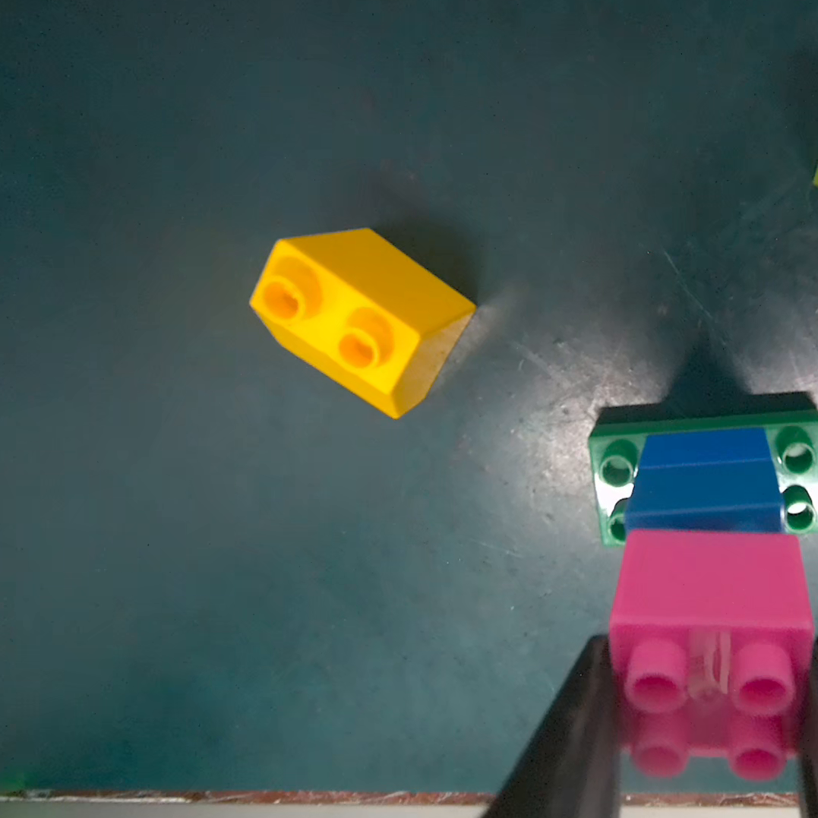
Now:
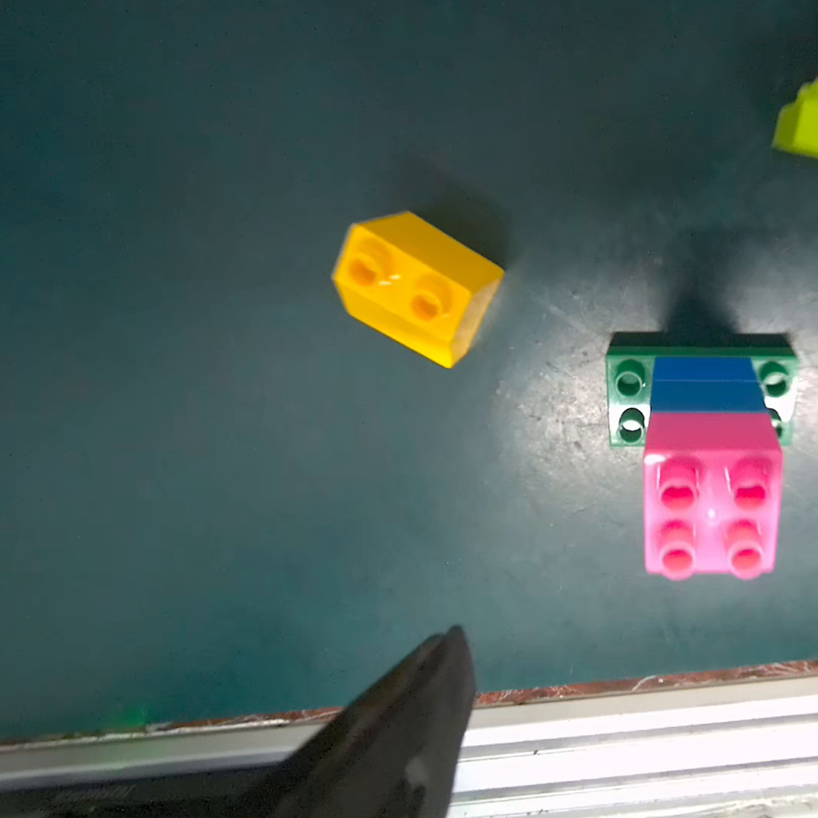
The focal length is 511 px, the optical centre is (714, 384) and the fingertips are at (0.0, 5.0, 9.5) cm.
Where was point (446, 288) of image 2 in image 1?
[387, 329]
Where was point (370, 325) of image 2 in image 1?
[306, 361]
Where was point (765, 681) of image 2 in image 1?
[755, 809]
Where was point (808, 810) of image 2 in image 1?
out of view
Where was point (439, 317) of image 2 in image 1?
[375, 364]
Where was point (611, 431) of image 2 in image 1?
[590, 506]
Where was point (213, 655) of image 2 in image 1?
[104, 719]
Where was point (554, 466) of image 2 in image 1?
[520, 540]
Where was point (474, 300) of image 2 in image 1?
[429, 341]
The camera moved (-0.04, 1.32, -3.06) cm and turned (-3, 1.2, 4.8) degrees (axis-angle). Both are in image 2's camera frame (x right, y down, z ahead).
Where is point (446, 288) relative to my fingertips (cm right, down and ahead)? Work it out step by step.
In image 1: (387, 329)
Lens distortion: small
Corrected for the turn = (387, 329) rotated by (3, -1.2, -4.8) degrees = (365, 329)
Disparity in x = 365 - 446 = -81 px
Pixels from centre = 365 - 714 = -349 px
Depth = (focal length · move right - pixels from centre · move ahead) / disparity = (511 · (-0.04) - (-349) · (-3.06)) / (-81) = (-20.44 - 1067.94) / (-81) = -1088.38 / (-81) = 13.4 cm
Right of the camera = (x - centre x) · depth / focal length = (446 - 714) · 13.4 / 511 = -7.0 cm
Down from the camera = (y - centre y) · depth / focal length = (288 - 384) · 13.4 / 511 = -2.5 cm
From the fingertips = (right, down, depth) - fingertips = (-7.0, -2.5, 13.4) - (0.0, 5.0, 9.5) = (-7.0, -7.5, 3.9) cm
Between the fingers? no
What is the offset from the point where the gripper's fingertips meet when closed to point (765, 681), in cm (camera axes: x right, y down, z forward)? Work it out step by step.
In image 1: (755, 809)
Lens distortion: small
Corrected for the turn = (755, 809) rotated by (3, -1.2, -4.8) degrees = (776, 761)
Disparity in y = 761 - 681 = 80 px
Pixels from centre = 761 - 384 = 377 px
Depth = (focal length · move down - pixels from centre · move ahead) / disparity = (511 · 1.32 - 377 · (-3.06)) / 80 = (674.52 - (-1153.62)) / 80 = 1828.14 / 80 = 22.9 cm
Right of the camera ≈ 2.3 cm
Down from the camera ≈ 12.6 cm
From the fingertips = (right, down, depth) - fingertips = (2.3, 12.6, 22.9) - (0.0, 5.0, 9.5) = (2.3, 7.6, 13.4) cm
Between the fingers? no
